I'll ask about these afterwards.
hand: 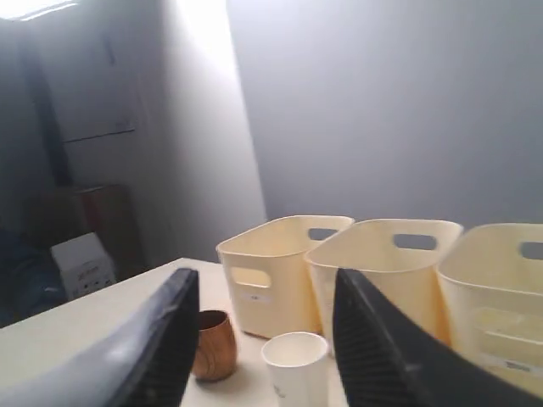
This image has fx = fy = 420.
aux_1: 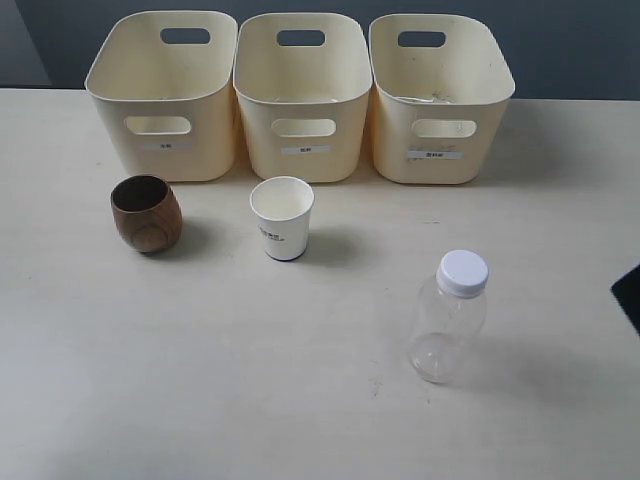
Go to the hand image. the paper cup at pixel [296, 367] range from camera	43.0 cm.
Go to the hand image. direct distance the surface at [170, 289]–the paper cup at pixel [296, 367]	37.1 cm.
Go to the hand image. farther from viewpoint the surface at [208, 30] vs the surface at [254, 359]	The surface at [208, 30].
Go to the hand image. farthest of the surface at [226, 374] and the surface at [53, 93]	The surface at [53, 93].
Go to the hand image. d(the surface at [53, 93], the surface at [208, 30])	139.1 cm.
